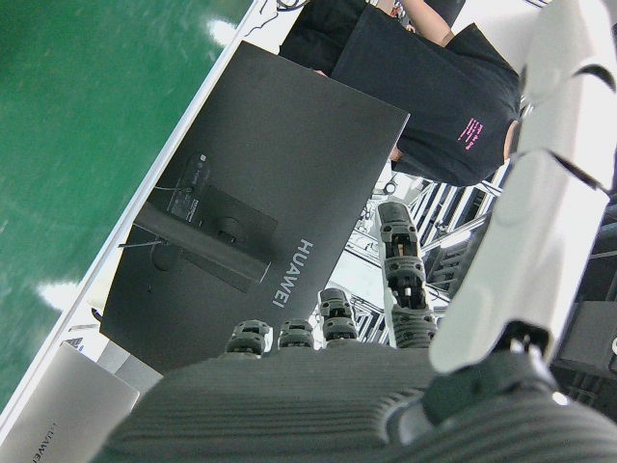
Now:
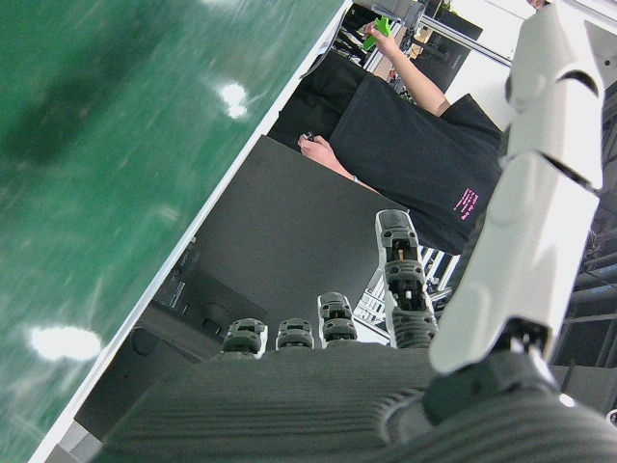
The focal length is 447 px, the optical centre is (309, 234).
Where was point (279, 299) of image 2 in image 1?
[288, 210]
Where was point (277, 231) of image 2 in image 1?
[283, 145]
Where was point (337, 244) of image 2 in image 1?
[342, 154]
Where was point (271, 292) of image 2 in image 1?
[280, 204]
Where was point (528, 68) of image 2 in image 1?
moved
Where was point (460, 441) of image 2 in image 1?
on the gripper
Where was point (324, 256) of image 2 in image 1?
[329, 166]
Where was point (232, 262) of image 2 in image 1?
[242, 178]
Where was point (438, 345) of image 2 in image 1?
on the gripper
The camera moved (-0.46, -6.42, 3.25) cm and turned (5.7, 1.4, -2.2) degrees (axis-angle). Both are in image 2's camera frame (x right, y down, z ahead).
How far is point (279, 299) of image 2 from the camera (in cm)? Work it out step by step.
In image 1: (288, 210)
Lens distortion: small
Corrected for the turn = (288, 210) rotated by (-5.7, -1.4, 2.2) degrees = (277, 253)
Disparity in y = 253 − 299 = -46 px
Pixels from centre = 253 − 234 = 19 px
Depth = (focal length × move down − pixels from centre × move ahead) ÷ disparity = (447 × (-6.42) − 19 × 3.25) ÷ (-46) = (-2869.74 − 61.75) ÷ (-46) = -2931.49 ÷ (-46) = 63.7 cm
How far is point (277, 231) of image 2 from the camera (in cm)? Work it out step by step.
In image 1: (283, 145)
Lens distortion: small
Corrected for the turn = (283, 145) rotated by (-5.7, -1.4, 2.2) degrees = (275, 189)
Disparity in y = 189 − 231 = -42 px
Pixels from centre = 189 − 234 = -45 px
Depth = (focal length × move down − pixels from centre × move ahead) ÷ disparity = (447 × (-6.42) − (-45) × 3.25) ÷ (-42) = (-2869.74 − (-146.25)) ÷ (-42) = -2723.49 ÷ (-42) = 64.8 cm
